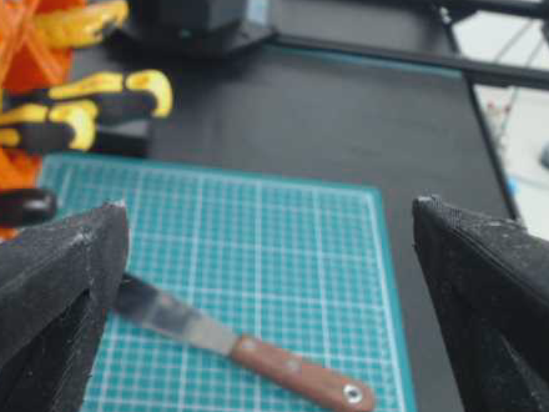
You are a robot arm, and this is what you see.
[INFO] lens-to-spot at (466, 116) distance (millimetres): 922
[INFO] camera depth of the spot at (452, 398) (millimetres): 563
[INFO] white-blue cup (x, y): not in view
